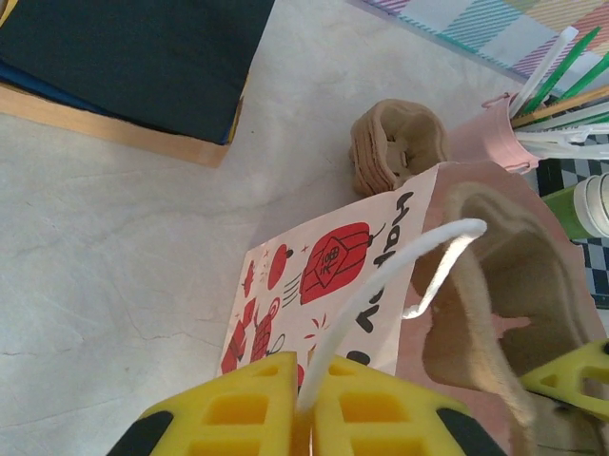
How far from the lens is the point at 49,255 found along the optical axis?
320mm

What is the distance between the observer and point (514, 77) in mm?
701

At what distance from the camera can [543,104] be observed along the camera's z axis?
528mm

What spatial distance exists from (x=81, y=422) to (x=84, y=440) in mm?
14

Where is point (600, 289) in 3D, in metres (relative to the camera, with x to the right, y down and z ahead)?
(0.474, 0.094, 0.581)

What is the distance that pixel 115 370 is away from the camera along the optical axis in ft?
1.05

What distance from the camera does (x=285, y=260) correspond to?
275 millimetres

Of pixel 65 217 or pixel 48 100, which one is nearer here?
pixel 48 100

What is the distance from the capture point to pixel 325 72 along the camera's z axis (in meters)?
0.49

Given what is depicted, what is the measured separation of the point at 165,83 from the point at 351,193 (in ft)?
0.80

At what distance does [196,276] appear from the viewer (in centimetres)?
36.8

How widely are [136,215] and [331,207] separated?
217mm

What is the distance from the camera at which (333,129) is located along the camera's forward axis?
47.8cm

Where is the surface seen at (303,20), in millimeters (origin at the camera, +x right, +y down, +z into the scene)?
(5, -280, 497)

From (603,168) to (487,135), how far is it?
361 millimetres

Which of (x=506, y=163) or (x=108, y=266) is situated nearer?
(x=108, y=266)

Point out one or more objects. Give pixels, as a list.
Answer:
- white bag handle (411, 252)

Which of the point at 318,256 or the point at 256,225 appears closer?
the point at 318,256
